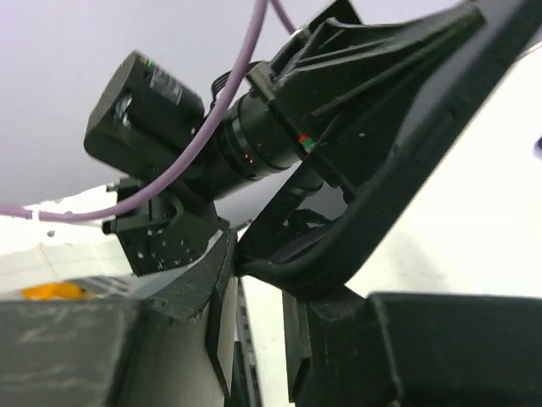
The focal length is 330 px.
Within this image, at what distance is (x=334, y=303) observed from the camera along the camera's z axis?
7.5 cm

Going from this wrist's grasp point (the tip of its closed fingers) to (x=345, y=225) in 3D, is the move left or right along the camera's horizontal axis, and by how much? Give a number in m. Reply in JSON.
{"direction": "right", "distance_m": 0.023}

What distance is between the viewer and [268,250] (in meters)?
0.119

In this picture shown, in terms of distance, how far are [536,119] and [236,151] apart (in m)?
0.446

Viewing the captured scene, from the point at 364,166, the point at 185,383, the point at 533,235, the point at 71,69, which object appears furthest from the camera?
the point at 71,69

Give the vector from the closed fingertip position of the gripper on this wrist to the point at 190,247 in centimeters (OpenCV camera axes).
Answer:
(-5.5, 1.4, 9.5)

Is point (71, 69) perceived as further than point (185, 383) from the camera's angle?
Yes

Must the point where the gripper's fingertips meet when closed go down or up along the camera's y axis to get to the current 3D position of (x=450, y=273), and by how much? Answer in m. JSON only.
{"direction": "down", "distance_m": 0.067}

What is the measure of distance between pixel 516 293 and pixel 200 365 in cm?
40.9

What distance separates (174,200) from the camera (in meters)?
0.229

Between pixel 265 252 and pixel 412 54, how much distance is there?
95 mm

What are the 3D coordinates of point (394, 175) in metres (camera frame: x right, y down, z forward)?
(0.034, -0.007, 0.091)

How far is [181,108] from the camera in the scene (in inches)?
7.97

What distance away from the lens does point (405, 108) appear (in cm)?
12.4

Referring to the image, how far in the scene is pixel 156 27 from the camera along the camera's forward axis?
1.367 feet

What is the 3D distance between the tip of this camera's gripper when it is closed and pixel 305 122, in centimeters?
6.2

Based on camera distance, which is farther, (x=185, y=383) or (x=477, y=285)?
(x=477, y=285)

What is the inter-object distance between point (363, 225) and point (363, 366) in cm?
4.6

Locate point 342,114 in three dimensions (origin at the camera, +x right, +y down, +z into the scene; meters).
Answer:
(0.034, -0.040, 0.153)

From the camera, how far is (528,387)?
0.029m

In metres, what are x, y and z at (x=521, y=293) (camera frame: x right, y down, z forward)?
(0.269, 0.097, 0.351)

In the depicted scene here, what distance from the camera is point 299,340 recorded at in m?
0.091

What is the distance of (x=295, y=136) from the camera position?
0.576 ft

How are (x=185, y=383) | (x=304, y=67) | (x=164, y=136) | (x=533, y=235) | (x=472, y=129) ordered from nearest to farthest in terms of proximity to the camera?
1. (x=185, y=383)
2. (x=304, y=67)
3. (x=164, y=136)
4. (x=533, y=235)
5. (x=472, y=129)

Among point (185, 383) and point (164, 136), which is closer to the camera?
point (185, 383)

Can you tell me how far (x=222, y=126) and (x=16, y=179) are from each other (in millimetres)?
486

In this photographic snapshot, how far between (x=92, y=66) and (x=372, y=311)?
49.8 cm
